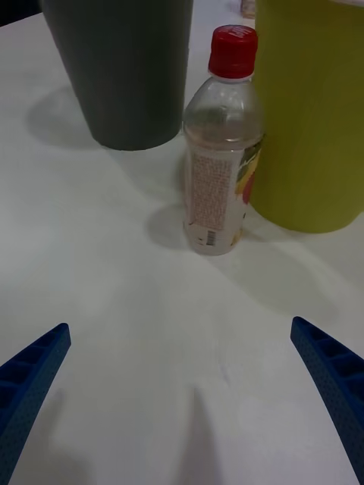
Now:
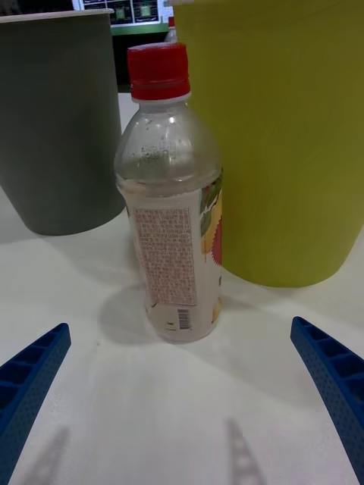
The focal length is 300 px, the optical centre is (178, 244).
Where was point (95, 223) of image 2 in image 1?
[151, 144]
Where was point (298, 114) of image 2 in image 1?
[337, 99]
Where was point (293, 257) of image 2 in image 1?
[308, 209]
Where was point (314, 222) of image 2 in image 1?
[331, 185]
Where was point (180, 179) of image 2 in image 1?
[230, 140]
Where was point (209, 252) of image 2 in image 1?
[240, 194]
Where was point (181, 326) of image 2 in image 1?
[207, 243]
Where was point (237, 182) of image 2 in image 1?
[277, 140]
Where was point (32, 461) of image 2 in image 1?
[98, 304]
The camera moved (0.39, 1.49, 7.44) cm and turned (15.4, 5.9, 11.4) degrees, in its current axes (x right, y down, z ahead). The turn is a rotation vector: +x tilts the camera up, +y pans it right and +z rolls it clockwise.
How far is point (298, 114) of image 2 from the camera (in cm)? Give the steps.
In image 1: (337, 99)
Lens distortion: small
Without the rotation = (337, 99) rotated by (-15.4, -5.9, -11.4) degrees = (267, 171)
Parallax in y = 171 - 114 = 57 px
Pixels from centre = 171 - 244 = -73 px
Depth = (focal length · move down - pixels from centre · move ahead) / parallax = (300 · 1.49 - (-73) · 7.44) / 57 = (447 - (-543.12)) / 57 = 990.12 / 57 = 17.4 cm
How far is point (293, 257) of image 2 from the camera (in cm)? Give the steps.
In image 1: (308, 209)
Lens distortion: small
Without the rotation = (308, 209) rotated by (-15.4, -5.9, -11.4) degrees = (271, 268)
Parallax in x = 271 - 293 = -22 px
Pixels from centre = 271 - 178 = 93 px
Depth = (focal length · move right - pixels from centre · move ahead) / parallax = (300 · 0.39 - 93 · 7.44) / (-22) = (117 - 691.92) / (-22) = -574.92 / (-22) = 26.1 cm
